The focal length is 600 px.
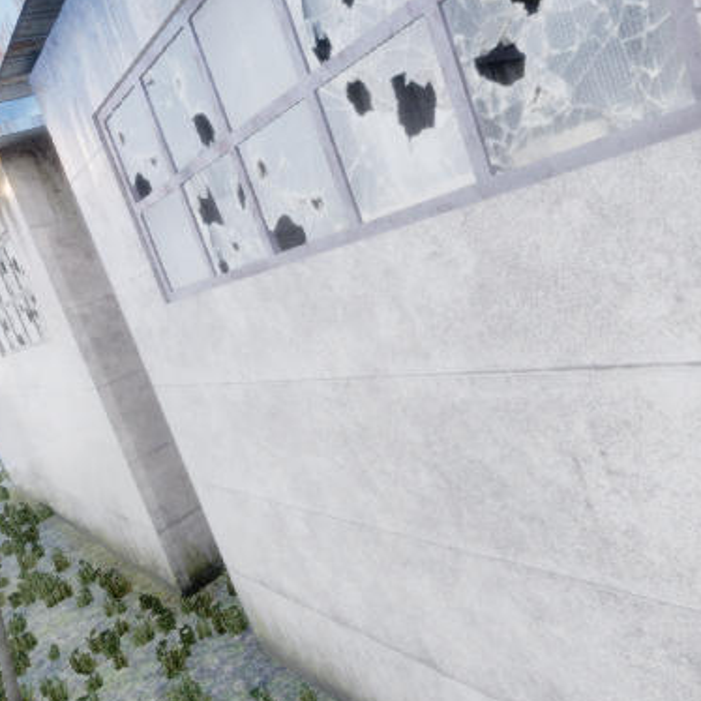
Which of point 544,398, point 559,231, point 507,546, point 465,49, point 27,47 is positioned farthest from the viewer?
point 465,49

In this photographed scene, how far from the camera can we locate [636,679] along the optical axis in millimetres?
3599

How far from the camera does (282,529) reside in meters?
6.53

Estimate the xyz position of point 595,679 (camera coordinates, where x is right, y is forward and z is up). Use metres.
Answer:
(1.52, 3.86, -2.02)

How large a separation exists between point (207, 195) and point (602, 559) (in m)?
6.77

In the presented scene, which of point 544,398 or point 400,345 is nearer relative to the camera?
point 544,398

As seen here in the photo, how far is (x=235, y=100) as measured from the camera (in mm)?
8472

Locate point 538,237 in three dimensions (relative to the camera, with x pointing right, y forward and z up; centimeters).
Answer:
(93, 291, 57)

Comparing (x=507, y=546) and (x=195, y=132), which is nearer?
(x=507, y=546)

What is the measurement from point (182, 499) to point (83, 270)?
4.25m

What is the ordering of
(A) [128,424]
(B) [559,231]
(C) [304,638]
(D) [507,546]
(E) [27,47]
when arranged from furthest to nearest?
(A) [128,424], (C) [304,638], (E) [27,47], (D) [507,546], (B) [559,231]

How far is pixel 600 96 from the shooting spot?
49.6ft

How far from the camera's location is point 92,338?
9.92 meters

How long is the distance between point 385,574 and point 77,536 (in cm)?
1306

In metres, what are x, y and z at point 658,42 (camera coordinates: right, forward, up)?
(8.63, 16.00, 8.65)

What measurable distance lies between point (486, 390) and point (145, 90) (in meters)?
4.11

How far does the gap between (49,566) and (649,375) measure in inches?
598

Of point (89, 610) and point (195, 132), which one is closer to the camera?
point (195, 132)

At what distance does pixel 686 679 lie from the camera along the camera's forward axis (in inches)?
131

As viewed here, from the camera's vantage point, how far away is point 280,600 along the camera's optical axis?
24.1ft

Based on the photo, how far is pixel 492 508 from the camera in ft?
12.9

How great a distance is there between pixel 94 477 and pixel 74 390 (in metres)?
2.25

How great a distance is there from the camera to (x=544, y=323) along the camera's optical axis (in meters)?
3.08
